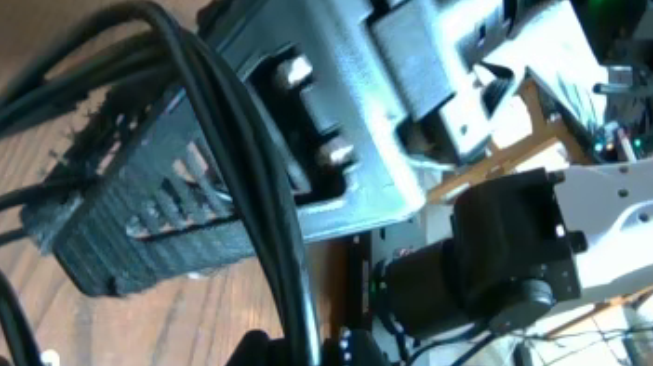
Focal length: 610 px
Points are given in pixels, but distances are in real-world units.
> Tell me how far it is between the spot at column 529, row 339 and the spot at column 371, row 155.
That's roughly 2931 millimetres.
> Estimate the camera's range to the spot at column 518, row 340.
2767 millimetres, roughly.
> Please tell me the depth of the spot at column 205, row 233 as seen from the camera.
I'd say 138 millimetres.
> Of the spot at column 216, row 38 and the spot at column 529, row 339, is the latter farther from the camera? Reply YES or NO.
YES.
